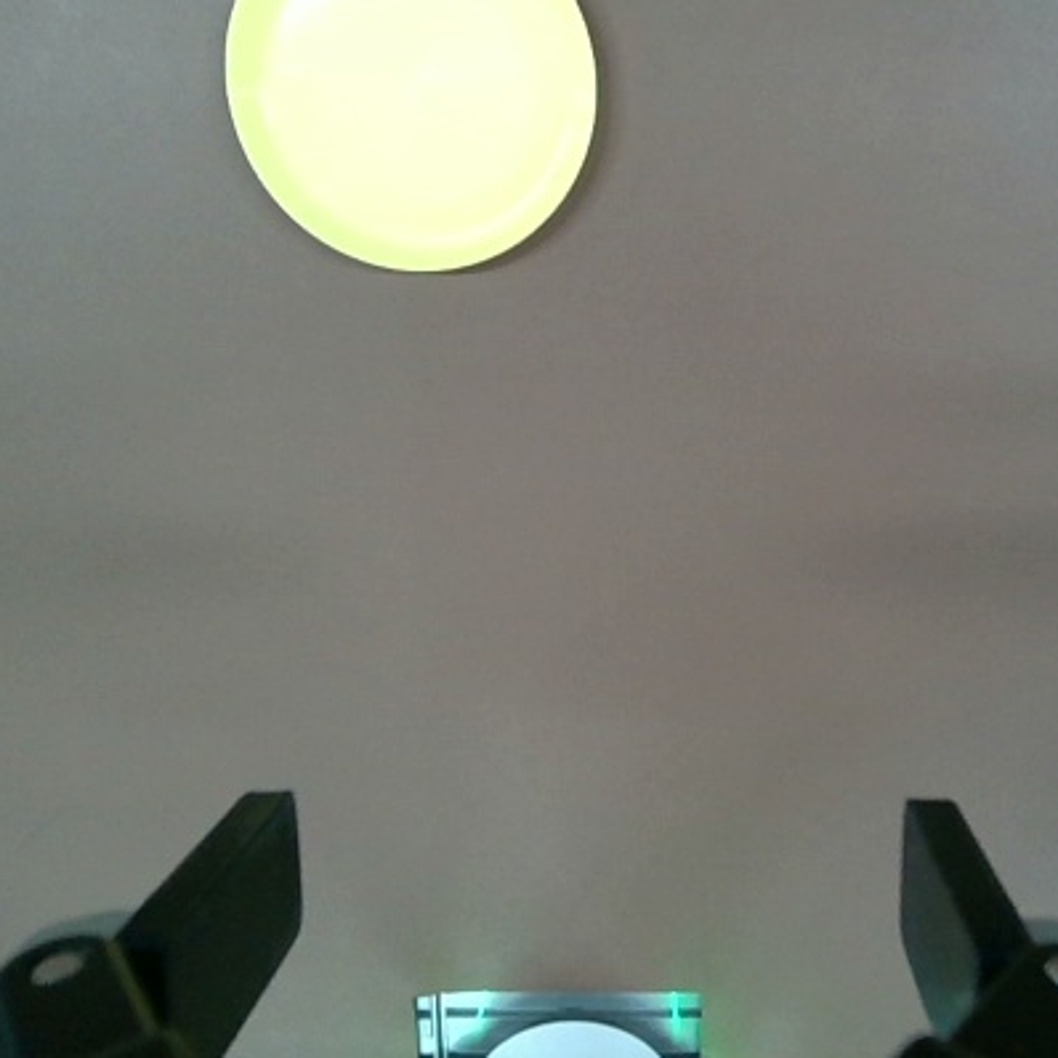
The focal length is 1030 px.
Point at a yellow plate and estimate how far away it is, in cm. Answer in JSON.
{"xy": [410, 59], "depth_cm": 52.2}
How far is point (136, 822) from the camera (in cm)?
65.3
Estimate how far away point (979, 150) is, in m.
0.55
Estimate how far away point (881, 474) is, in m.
0.60
